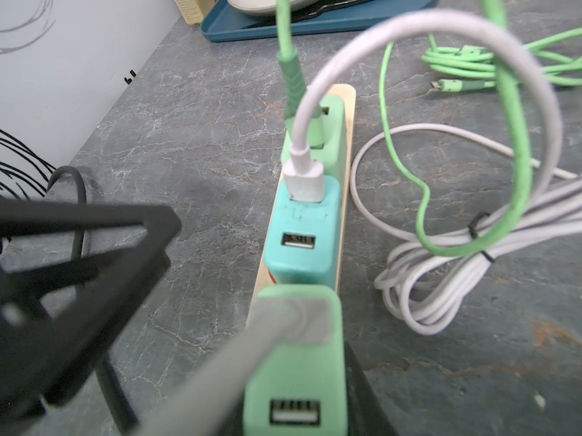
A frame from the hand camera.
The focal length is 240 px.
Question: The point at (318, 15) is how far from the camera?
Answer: 29.3 cm

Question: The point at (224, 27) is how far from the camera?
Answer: 35.1 cm

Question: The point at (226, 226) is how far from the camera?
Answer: 20.3 cm

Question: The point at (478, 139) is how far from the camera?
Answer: 16.9 cm

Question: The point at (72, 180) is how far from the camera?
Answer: 30.0 cm

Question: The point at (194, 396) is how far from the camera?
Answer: 6.5 cm

